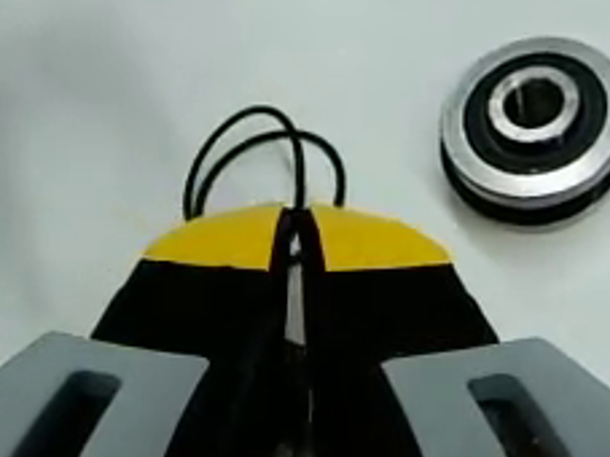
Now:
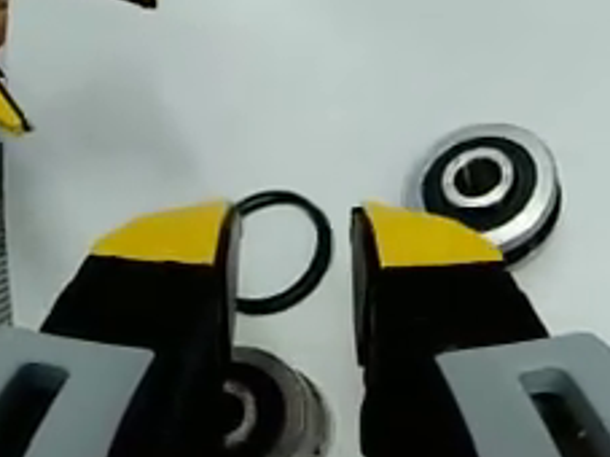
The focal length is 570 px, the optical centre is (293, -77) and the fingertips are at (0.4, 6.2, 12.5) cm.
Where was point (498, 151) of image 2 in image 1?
[558, 71]
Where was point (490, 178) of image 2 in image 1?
[549, 106]
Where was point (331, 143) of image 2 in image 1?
[350, 72]
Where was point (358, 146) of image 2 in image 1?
[378, 78]
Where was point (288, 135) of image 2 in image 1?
[300, 64]
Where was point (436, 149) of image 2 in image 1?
[478, 70]
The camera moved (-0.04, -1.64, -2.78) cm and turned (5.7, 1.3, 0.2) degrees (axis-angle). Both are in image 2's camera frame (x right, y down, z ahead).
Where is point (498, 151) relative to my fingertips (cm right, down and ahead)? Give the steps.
In image 1: (558, 71)
Lens distortion: large, but it mostly cancels out here
With the camera's turn undone = (558, 71) rotated by (-5.7, -1.3, -0.2) degrees = (551, 130)
Disparity in x = 551 - 498 = 53 px
Pixels from centre = 551 - 293 = 258 px
Depth = (focal length · move right - pixels from centre · move ahead) / disparity = (570 · (-0.04) - 258 · (-2.78)) / 53 = (-22.8 - (-717.24)) / 53 = 694.44 / 53 = 13.1 cm
Right of the camera ≈ 5.2 cm
Down from the camera ≈ 5.8 cm
From the fingertips = (right, down, depth) - fingertips = (5.2, 5.8, 13.1) - (0.4, 6.2, 12.5) = (4.8, -0.4, 0.6) cm
Would closing now pinch that exact spot? maybe
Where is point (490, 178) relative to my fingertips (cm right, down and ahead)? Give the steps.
In image 1: (549, 106)
Lens distortion: large, but it mostly cancels out here
With the camera's turn undone = (549, 106) rotated by (-5.7, -1.3, -0.2) degrees = (544, 168)
Disparity in x = 544 - 490 = 54 px
Pixels from centre = 544 - 293 = 251 px
Depth = (focal length · move right - pixels from centre · move ahead) / disparity = (570 · (-0.04) - 251 · (-2.78)) / 54 = (-22.8 - (-697.78)) / 54 = 674.98 / 54 = 12.5 cm
Right of the camera ≈ 4.9 cm
Down from the camera ≈ 6.3 cm
From the fingertips = (right, down, depth) - fingertips = (4.9, 6.3, 12.5) - (0.4, 6.2, 12.5) = (4.5, 0.1, 0.0) cm
Would closing now pinch that exact spot? maybe
